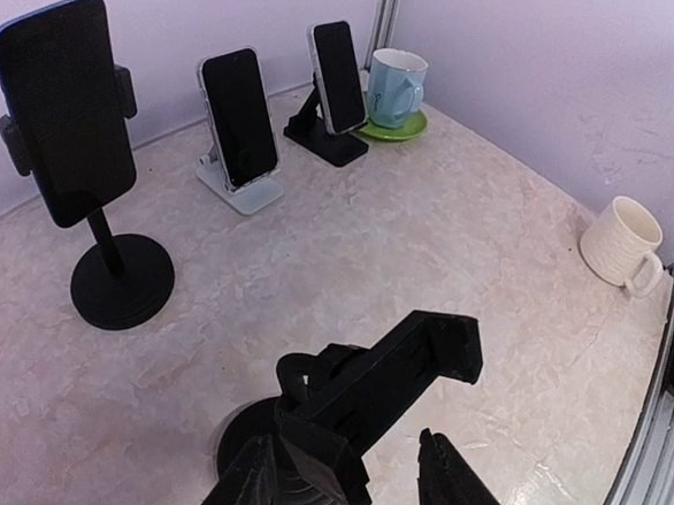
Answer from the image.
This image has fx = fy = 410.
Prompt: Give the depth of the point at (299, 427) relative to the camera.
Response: 10.3 centimeters.

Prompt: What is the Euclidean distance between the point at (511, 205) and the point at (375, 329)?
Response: 30.2 centimeters.

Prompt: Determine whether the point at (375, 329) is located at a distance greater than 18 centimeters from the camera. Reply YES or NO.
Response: YES.

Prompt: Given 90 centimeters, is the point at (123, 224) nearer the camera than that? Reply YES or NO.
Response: YES.

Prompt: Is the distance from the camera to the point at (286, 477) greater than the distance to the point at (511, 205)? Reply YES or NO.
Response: NO.

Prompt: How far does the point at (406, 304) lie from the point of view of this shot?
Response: 41.0 centimeters.

